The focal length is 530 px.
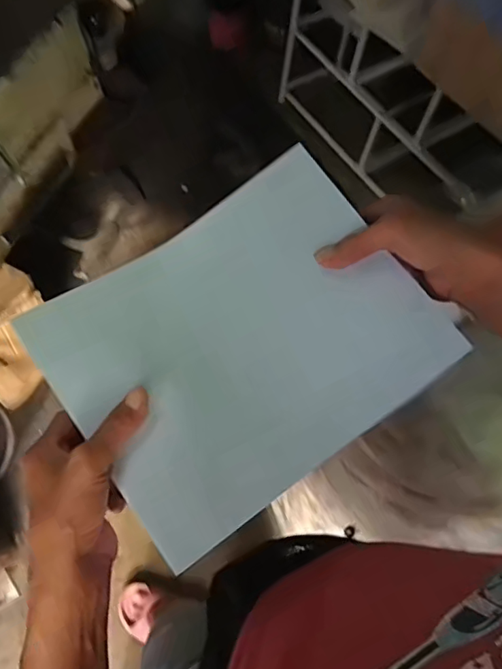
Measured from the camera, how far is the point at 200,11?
2427 mm

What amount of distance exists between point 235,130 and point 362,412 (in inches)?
81.43

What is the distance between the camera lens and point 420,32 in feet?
4.962

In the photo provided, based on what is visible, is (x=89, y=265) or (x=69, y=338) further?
(x=89, y=265)

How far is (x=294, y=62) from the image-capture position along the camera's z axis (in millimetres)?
2103

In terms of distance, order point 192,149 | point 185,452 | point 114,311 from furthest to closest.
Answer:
point 192,149 → point 114,311 → point 185,452

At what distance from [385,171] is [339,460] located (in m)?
1.260

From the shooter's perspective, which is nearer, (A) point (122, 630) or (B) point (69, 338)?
(B) point (69, 338)

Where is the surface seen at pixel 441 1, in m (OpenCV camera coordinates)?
(0.472, -0.829, 1.414)

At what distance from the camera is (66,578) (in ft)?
1.029

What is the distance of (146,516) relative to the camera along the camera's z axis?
33.6 cm

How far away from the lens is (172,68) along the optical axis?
204.8 centimetres

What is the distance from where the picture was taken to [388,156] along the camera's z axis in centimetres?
192.4

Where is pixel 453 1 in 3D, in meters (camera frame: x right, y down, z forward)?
(0.491, -0.809, 1.382)

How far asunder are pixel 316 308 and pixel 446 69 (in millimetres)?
1361

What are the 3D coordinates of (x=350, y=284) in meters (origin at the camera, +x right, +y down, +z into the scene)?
(0.075, -0.037, 0.414)

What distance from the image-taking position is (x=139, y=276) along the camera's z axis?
1.352 feet

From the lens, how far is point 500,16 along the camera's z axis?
4.206ft

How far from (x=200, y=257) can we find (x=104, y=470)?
0.183 m

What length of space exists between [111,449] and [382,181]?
1.878 meters

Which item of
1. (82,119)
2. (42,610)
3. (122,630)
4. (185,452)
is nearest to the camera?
(42,610)

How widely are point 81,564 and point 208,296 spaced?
0.215 meters

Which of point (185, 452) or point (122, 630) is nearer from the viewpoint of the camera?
point (185, 452)
